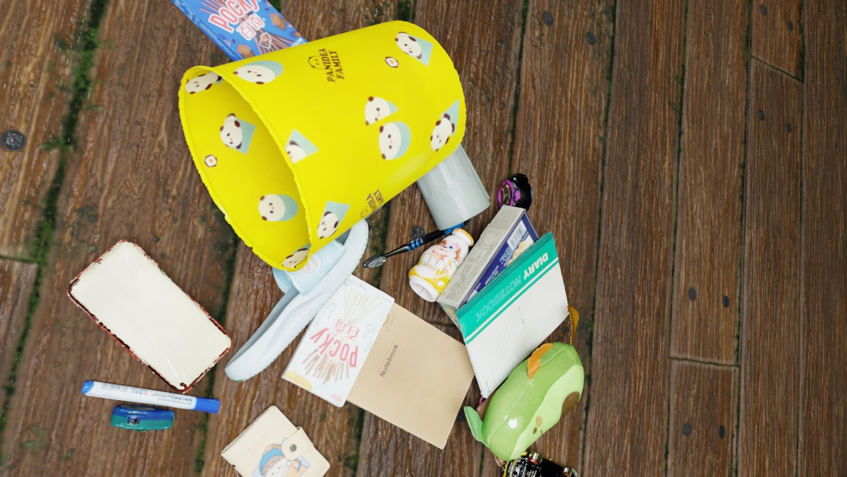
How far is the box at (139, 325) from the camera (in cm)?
66.8
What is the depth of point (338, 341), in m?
0.775
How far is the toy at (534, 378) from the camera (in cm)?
84.6
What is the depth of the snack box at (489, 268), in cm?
88.3
